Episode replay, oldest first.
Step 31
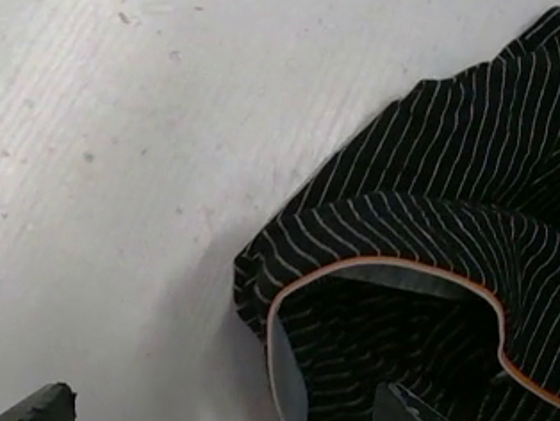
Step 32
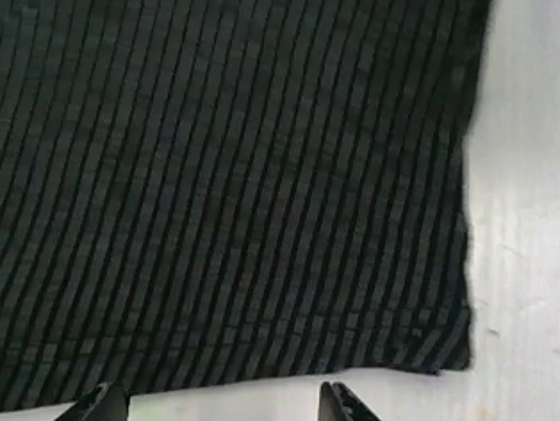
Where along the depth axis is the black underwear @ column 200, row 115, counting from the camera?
~21.8 centimeters
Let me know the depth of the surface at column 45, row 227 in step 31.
~19.8 centimeters
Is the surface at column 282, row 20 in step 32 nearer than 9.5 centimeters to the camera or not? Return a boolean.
false
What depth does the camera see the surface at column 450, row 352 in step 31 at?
~22.0 centimeters
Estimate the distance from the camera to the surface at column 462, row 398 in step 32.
~20.6 centimeters
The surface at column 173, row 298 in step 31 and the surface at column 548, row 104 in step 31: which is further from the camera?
the surface at column 548, row 104 in step 31
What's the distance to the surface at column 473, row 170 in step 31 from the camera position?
~23.3 centimeters
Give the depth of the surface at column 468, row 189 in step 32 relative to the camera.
~21.6 centimeters
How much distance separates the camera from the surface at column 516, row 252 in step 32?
~21.3 centimeters
